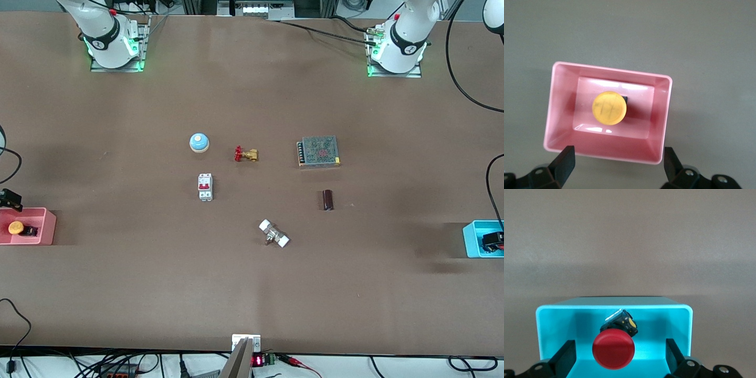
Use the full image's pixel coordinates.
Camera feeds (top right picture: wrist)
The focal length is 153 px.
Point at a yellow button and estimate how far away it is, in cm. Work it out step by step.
Location: (609, 107)
Opposite edges: (592, 108), (626, 108)
Span in pixels = 626 − 592 = 34 px
Actual span ≈ 3.8 cm
Distance from the camera = focal length × actual span ÷ span in pixels = 153 × 3.8 ÷ 34 = 17.1 cm
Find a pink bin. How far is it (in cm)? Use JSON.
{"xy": [661, 118], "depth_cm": 19.6}
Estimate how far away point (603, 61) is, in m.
0.25
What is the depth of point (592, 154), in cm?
18.8
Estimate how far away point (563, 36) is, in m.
0.25
